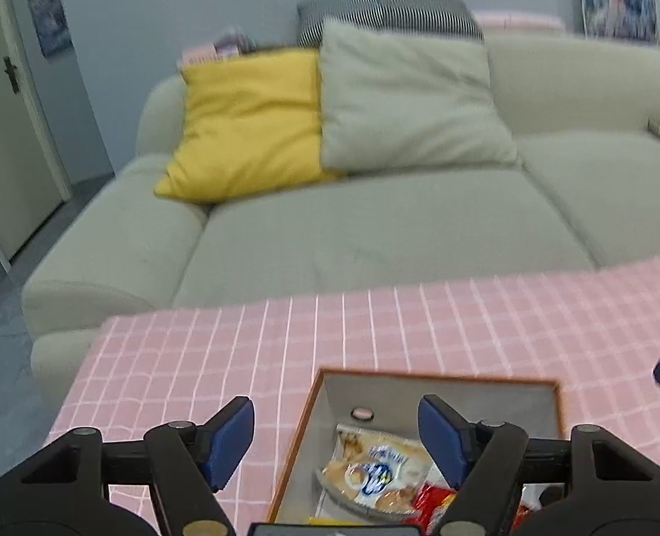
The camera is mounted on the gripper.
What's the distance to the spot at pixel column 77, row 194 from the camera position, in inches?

~99.5 in.

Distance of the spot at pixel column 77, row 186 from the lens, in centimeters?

~254.8 cm.

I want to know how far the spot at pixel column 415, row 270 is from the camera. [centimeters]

~67.4 cm.

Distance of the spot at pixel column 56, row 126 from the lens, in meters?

~2.290 m.

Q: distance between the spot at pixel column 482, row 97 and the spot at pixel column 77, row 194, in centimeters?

~255.7 cm.

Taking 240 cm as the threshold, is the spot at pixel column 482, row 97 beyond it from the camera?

No.

